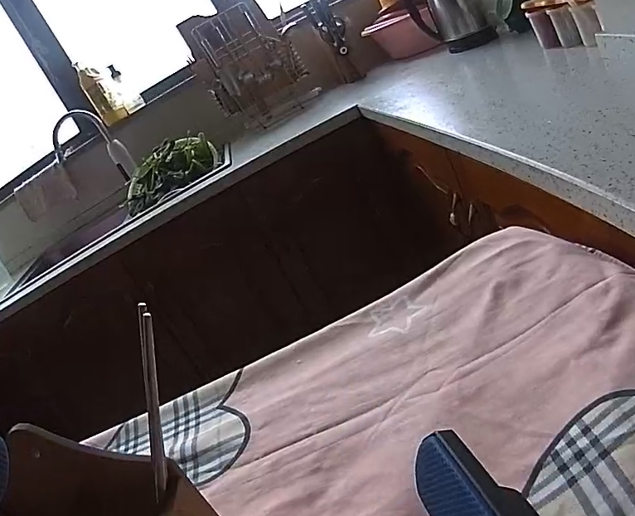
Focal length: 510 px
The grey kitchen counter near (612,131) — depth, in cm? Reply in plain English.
The grey kitchen counter near (612,131) sits 48.6 cm from the camera.
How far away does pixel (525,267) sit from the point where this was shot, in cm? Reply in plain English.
The distance from the camera to pixel (525,267) is 44.9 cm.
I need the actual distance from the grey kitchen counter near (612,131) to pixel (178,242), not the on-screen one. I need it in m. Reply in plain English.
From the grey kitchen counter near (612,131) to pixel (178,242) it is 1.031 m.
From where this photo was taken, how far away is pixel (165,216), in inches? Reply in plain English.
Pixel (165,216) sits 48.0 in from the camera.
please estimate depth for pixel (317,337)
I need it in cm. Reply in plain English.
The distance between the lens and pixel (317,337) is 52.1 cm.
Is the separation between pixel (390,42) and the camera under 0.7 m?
No.
